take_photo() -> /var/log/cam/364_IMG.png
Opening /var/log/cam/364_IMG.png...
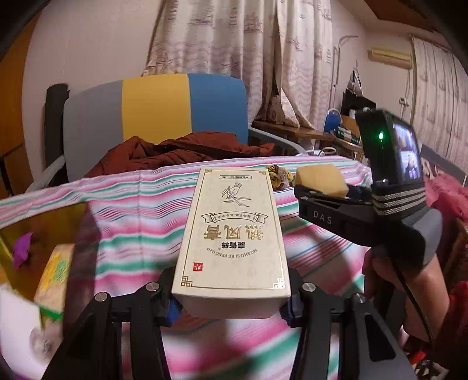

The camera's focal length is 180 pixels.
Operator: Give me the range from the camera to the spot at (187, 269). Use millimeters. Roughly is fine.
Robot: The spot at (187, 269) sits about 75 mm away.
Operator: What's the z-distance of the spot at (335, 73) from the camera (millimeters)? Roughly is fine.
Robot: The depth is 1346 mm.
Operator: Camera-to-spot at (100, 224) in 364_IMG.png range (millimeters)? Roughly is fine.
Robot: The depth is 220 mm.
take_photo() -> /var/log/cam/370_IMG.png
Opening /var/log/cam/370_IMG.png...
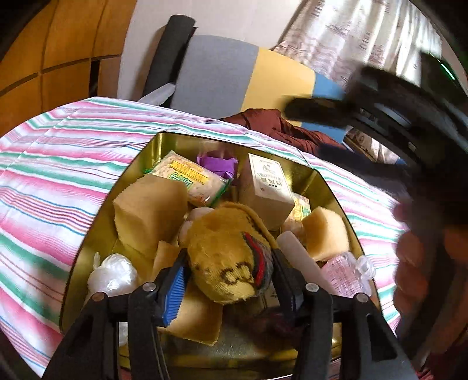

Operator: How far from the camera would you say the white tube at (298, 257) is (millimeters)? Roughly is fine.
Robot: It's about 143 mm away.
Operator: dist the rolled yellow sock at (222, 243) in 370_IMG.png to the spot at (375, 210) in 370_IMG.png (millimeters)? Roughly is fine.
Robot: Around 541 mm.
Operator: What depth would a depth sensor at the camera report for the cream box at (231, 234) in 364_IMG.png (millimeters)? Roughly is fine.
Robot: The depth is 88 mm.
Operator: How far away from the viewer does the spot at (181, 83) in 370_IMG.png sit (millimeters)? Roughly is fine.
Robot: I'd estimate 764 mm.
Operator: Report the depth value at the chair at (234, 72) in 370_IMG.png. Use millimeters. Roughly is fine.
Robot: 760 mm.
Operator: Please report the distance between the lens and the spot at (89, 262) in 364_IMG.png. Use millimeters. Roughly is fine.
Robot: Close to 144 mm.
